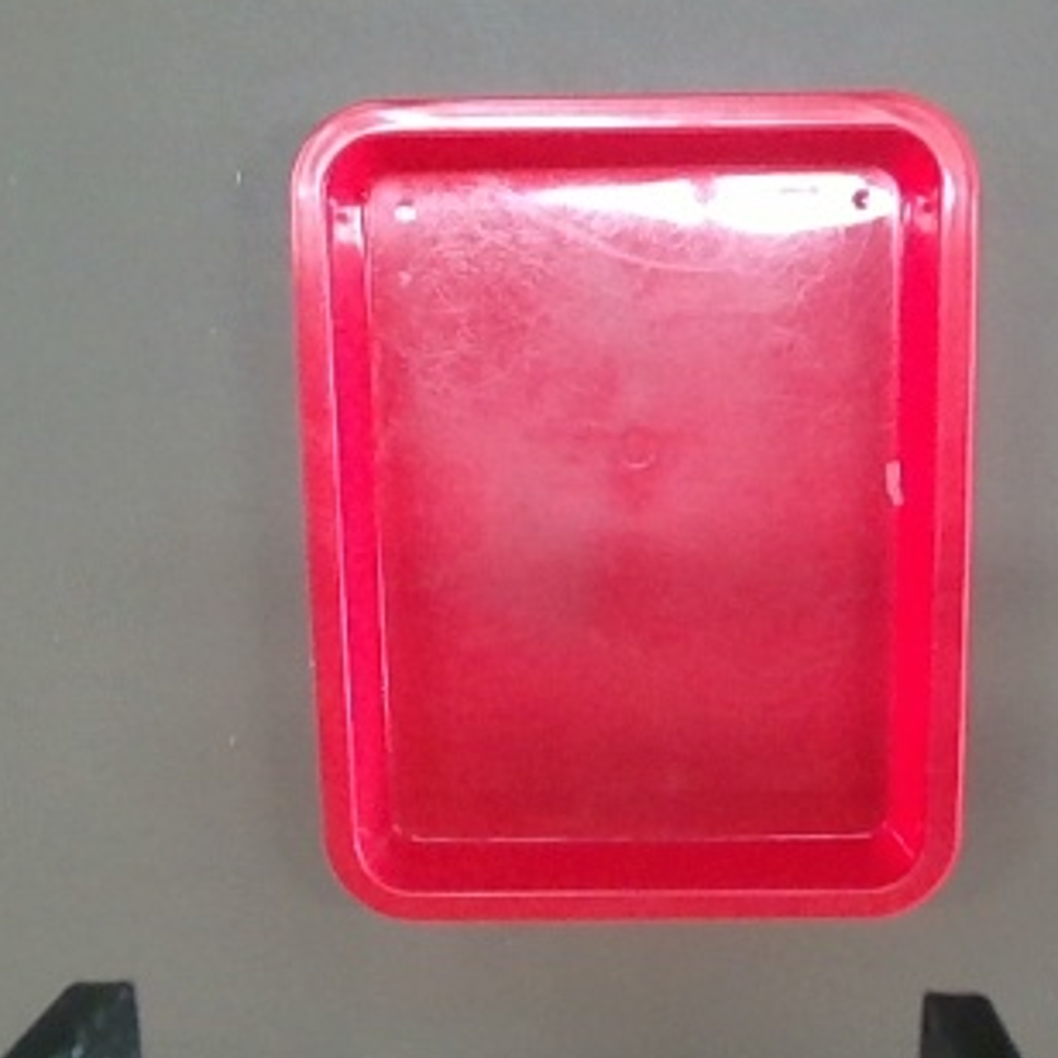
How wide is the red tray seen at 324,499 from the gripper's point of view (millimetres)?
266
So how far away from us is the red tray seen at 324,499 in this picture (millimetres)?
530
